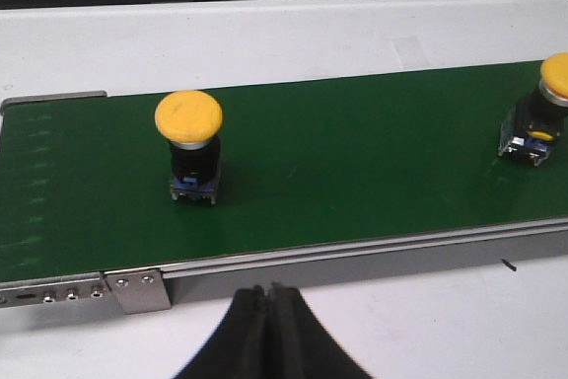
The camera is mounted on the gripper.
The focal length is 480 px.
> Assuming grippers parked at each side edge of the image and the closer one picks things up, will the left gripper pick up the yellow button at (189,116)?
yes
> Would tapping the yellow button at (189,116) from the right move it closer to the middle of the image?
no
